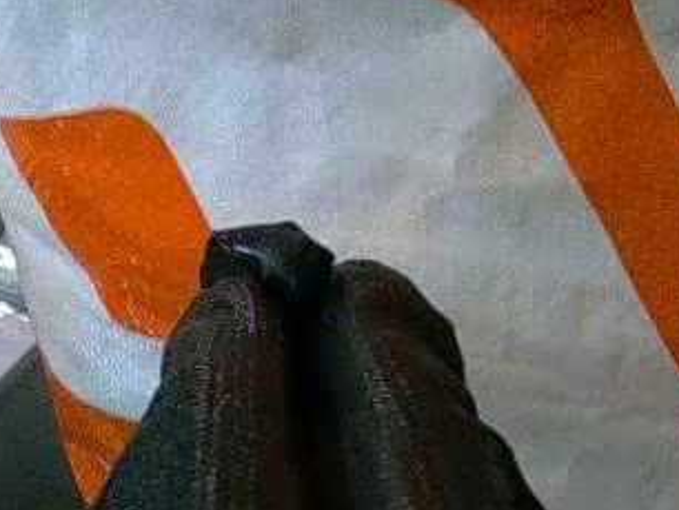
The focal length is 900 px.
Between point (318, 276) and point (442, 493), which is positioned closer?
point (442, 493)

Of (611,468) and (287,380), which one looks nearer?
(287,380)

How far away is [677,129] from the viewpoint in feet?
0.498

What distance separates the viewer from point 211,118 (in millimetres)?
176

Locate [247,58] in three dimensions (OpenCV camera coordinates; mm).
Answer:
(-17, -37, 166)

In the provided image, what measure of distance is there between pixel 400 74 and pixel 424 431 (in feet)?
0.325

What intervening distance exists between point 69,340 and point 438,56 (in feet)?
0.442

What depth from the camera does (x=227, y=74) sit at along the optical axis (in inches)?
6.67

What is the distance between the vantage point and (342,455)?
72 millimetres

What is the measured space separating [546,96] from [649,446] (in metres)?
0.083

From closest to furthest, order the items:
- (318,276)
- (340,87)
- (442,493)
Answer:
(442,493) < (318,276) < (340,87)

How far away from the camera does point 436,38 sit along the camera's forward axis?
0.152m

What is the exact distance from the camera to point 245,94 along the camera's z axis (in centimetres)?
17.0

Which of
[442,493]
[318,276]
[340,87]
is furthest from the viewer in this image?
[340,87]

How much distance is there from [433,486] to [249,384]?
0.64 inches

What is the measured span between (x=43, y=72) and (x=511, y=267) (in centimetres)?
10.7

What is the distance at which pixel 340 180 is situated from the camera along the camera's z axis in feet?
0.571

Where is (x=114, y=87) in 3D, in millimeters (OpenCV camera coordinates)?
(-47, -35, 183)

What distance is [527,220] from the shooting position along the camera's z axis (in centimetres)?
16.8

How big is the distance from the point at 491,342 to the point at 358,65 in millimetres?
64

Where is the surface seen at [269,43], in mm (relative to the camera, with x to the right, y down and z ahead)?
(-13, -38, 162)

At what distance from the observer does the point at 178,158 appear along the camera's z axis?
0.185 m
